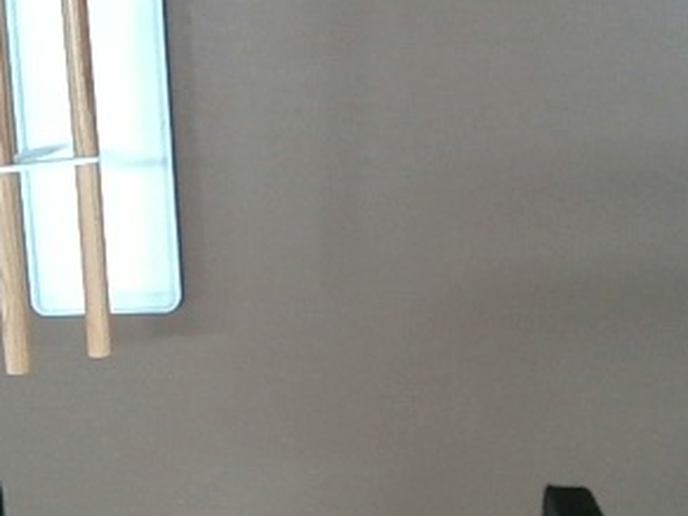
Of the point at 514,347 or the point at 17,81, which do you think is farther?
the point at 514,347

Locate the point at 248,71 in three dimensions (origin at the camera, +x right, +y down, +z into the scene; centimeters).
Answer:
(-6.6, -12.9, 62.3)

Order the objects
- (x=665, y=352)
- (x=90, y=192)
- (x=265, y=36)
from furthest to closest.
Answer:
(x=665, y=352) → (x=265, y=36) → (x=90, y=192)

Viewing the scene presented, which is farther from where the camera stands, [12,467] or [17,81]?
[12,467]

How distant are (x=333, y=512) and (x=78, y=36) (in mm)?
385

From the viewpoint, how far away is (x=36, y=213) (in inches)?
25.08

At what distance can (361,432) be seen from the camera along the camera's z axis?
2.210 feet

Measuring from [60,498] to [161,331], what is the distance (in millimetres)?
152

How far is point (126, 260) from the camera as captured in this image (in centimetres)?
64.5

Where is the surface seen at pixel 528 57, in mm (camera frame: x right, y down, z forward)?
(126, -137, 618)

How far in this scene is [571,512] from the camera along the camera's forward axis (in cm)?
14.5

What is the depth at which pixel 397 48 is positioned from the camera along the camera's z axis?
0.618 meters

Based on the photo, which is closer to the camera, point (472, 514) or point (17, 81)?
point (17, 81)

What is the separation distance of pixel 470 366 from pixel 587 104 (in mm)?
202

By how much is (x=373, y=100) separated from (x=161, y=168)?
155 mm

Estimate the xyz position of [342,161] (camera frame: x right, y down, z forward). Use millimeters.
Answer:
(-1, -68, 634)

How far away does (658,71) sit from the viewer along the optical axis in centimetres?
61.9

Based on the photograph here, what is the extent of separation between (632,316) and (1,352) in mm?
455

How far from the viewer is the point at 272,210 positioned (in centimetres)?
64.2

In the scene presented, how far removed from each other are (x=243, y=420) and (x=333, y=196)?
0.177 m

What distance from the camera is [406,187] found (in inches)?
25.09

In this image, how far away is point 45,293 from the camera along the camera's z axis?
0.650 m

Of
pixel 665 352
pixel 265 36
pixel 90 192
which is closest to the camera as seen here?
pixel 90 192
